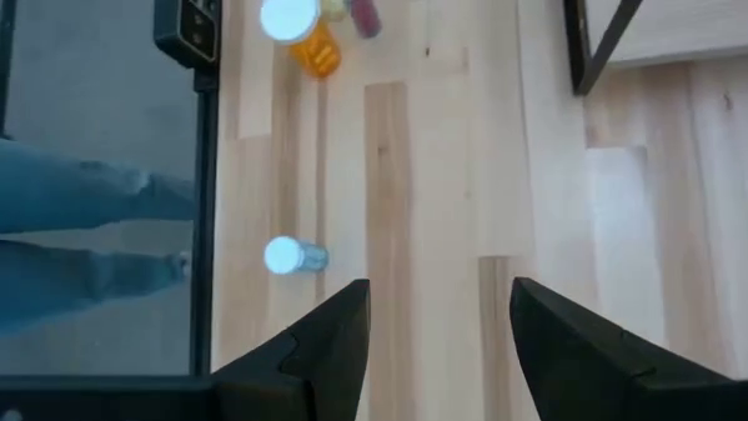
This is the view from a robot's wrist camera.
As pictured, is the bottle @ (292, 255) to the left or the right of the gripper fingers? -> left
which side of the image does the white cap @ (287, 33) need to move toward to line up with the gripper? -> right
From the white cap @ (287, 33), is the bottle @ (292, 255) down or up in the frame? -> down
